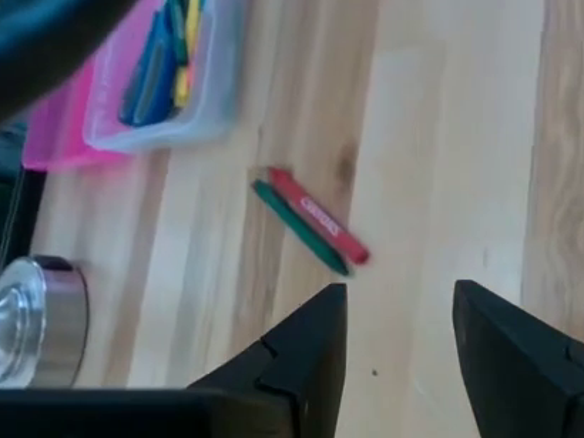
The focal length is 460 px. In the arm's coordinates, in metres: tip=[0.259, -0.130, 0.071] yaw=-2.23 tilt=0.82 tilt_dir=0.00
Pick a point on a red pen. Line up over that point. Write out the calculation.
Red pen: at (308, 207)
Going straight down, the gripper lands at: (509, 322)
Error right in the picture ≈ -0.102 m
Error up in the picture ≈ 0.064 m
Picture right, in the arm's axes = (cos(yaw), sin(yaw)) = (cos(-2.23), sin(-2.23)) = (-0.612, -0.790)
Picture up, in the arm's axes = (-sin(yaw), cos(yaw)) = (0.790, -0.612)
Move = error right × picture right + error up × picture up = -0.102 × (-0.612, -0.790) + 0.064 × (0.790, -0.612) = (0.113, 0.041) m
New position = tip + move = (0.259, -0.130) + (0.113, 0.041) = (0.372, -0.089) m
Length of the move = √(0.113² + 0.041²) = 0.120 m
Lined up already (within 0.02 m)? 0.120 ≥ 0.02, so no
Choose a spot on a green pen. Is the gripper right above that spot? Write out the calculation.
Green pen: at (321, 248)
Going straight down, the gripper lands at: (509, 322)
Error right in the picture ≈ -0.091 m
Error up in the picture ≈ 0.039 m
Picture right, in the arm's axes = (cos(yaw), sin(yaw)) = (cos(-2.23), sin(-2.23)) = (-0.612, -0.790)
Picture up, in the arm's axes = (-sin(yaw), cos(yaw)) = (0.790, -0.612)
Move = error right × picture right + error up × picture up = -0.091 × (-0.612, -0.790) + 0.039 × (0.790, -0.612) = (0.087, 0.048) m
New position = tip + move = (0.259, -0.130) + (0.087, 0.048) = (0.346, -0.082) m
Length of the move = √(0.087² + 0.048²) = 0.099 m
Lined up (within 0.02 m)? 0.099 ≥ 0.02, so no
